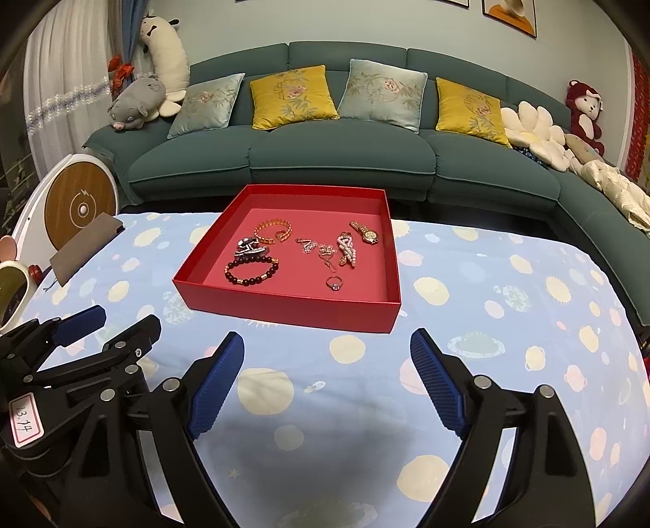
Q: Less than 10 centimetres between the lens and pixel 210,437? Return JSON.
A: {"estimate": false}
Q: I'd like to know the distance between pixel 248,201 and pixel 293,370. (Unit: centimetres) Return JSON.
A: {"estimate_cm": 30.8}
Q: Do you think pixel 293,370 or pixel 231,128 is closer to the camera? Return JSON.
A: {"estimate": "pixel 293,370"}
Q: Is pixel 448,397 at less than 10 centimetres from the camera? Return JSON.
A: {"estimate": true}
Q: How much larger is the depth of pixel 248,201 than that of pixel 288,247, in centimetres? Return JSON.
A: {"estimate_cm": 6.3}
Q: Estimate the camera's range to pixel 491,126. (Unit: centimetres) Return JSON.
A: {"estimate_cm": 91.1}
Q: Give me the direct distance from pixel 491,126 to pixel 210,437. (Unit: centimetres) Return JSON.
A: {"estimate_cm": 146.5}
